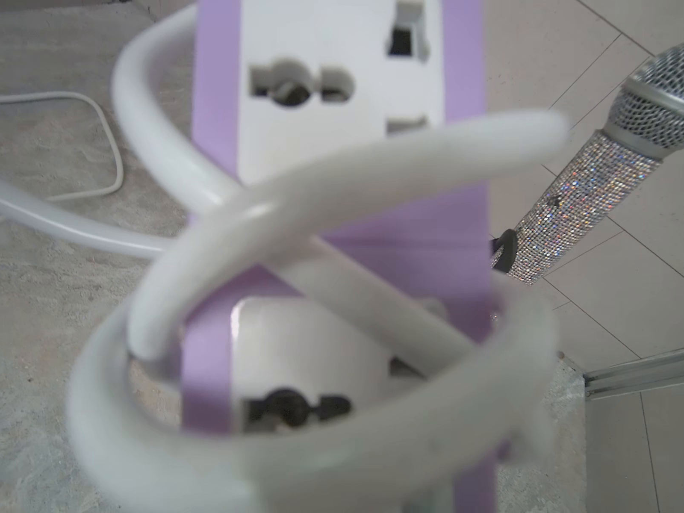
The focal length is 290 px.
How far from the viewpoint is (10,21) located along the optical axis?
0.472 meters

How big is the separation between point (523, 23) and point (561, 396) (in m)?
0.524

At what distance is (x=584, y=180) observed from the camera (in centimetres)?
20.0

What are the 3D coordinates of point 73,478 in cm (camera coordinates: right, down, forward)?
(-22.7, 17.4, 22.4)

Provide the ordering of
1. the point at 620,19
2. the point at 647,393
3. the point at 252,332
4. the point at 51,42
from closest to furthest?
the point at 252,332 < the point at 620,19 < the point at 647,393 < the point at 51,42

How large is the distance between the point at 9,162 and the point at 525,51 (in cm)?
65.4

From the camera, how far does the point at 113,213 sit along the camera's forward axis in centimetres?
35.9

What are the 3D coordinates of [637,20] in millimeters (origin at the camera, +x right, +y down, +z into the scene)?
(309, -230, 327)

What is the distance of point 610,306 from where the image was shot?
19.29 inches

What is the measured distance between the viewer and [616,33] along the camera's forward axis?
33.9 centimetres

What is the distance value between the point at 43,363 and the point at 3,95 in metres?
0.382

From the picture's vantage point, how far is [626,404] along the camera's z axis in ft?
1.418

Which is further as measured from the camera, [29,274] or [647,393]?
[647,393]

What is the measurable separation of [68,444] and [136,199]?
0.897ft

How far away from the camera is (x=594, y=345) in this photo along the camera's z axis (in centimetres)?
52.6

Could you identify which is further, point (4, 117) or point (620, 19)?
point (4, 117)

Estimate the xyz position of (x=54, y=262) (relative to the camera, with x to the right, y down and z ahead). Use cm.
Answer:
(-31.9, 0.6, 30.5)

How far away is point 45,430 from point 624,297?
2.466 ft

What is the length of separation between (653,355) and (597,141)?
0.499 meters

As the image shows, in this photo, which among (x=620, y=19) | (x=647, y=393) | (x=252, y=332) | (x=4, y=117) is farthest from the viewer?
(x=647, y=393)

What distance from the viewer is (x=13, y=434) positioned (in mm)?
223

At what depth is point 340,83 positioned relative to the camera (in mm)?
62

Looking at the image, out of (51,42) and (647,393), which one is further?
(51,42)
